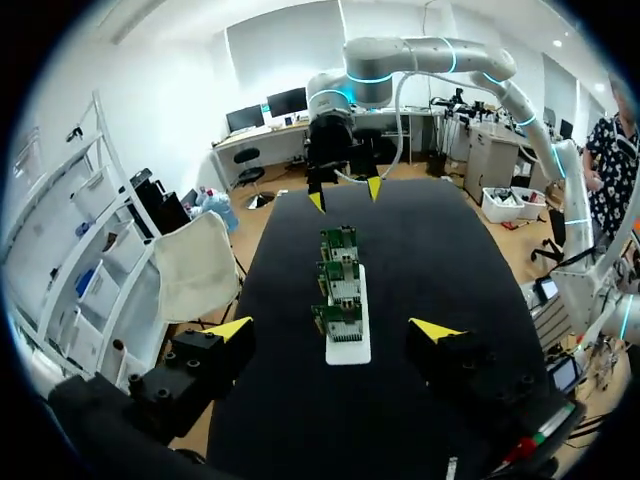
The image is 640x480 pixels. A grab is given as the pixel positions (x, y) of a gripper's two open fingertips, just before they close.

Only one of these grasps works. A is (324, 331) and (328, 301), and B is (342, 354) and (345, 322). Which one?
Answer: A

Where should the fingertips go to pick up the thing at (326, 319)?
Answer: [[310, 314], [366, 309]]

